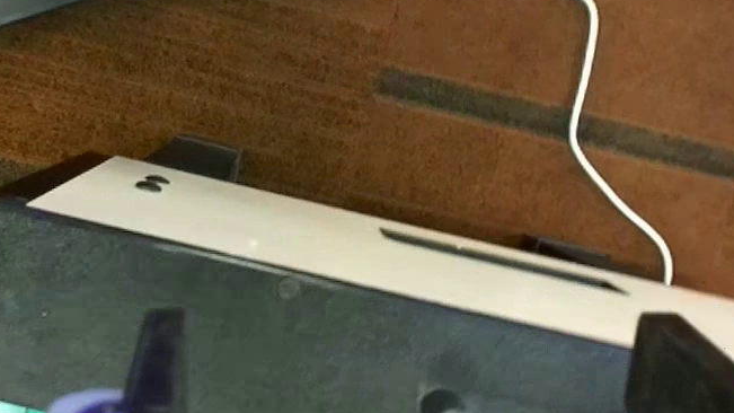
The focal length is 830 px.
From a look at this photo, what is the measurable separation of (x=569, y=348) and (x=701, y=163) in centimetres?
105.1

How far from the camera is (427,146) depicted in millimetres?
1372

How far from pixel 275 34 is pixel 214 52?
10.0 cm

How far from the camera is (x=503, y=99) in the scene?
54.31 inches

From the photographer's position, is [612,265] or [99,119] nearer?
[99,119]

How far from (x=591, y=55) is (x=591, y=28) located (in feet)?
0.14

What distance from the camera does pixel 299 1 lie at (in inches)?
51.66

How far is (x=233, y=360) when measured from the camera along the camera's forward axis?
467 mm

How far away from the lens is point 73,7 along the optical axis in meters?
1.26

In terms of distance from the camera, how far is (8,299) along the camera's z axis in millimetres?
447

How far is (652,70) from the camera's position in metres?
1.41

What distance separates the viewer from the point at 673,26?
1404 mm

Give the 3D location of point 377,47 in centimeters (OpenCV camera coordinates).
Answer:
(1.2, -25.0, 134.0)

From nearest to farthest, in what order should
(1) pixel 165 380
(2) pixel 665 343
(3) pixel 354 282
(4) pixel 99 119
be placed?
(1) pixel 165 380 < (2) pixel 665 343 < (3) pixel 354 282 < (4) pixel 99 119

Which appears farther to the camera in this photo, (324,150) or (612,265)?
(612,265)

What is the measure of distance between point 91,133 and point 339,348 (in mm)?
942

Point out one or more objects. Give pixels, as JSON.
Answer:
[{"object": "white cable", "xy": [587, 52]}]

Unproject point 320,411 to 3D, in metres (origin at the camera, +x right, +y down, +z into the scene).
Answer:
(-0.027, 0.120, 0.478)
